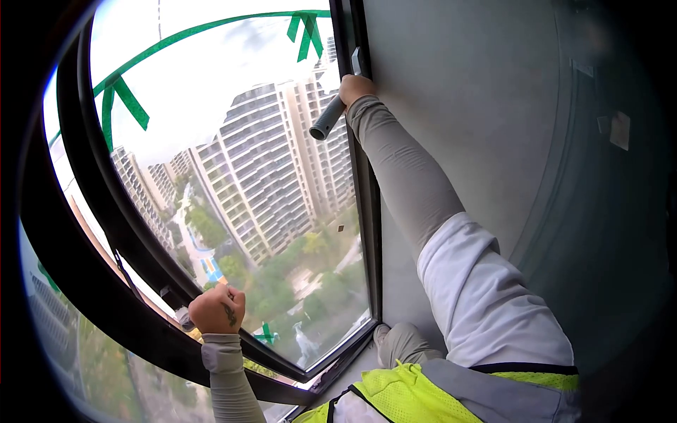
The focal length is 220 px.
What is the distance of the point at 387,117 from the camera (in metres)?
0.266

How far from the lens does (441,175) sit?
23.4cm

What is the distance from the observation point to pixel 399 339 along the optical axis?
0.636m

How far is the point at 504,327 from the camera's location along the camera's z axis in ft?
0.411

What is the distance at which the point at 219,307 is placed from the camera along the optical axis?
0.271m

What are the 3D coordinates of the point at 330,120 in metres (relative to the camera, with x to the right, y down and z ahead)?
(-0.034, -0.151, 0.298)

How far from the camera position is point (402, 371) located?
22.6 cm

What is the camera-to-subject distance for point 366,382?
0.742 feet

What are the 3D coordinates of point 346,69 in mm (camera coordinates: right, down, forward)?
(-12, -306, 356)

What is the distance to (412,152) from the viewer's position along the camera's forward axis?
245 millimetres

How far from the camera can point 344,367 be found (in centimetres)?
95.9
